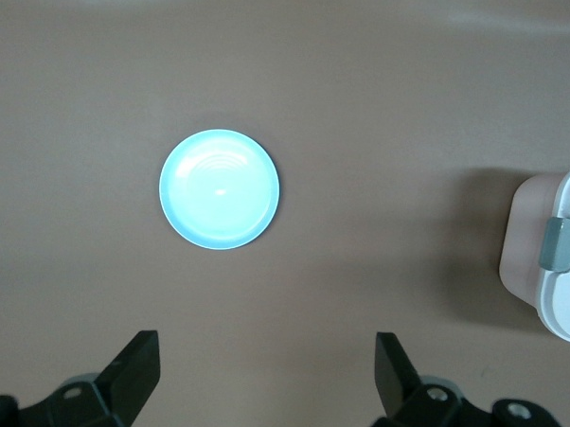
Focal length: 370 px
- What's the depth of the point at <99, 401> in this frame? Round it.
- 10 centimeters
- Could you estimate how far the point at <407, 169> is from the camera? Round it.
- 58 centimeters
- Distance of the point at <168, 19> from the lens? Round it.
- 57 centimeters
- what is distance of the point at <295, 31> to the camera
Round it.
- 56 centimeters
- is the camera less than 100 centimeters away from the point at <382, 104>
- yes
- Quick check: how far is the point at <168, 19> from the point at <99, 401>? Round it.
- 60 centimeters
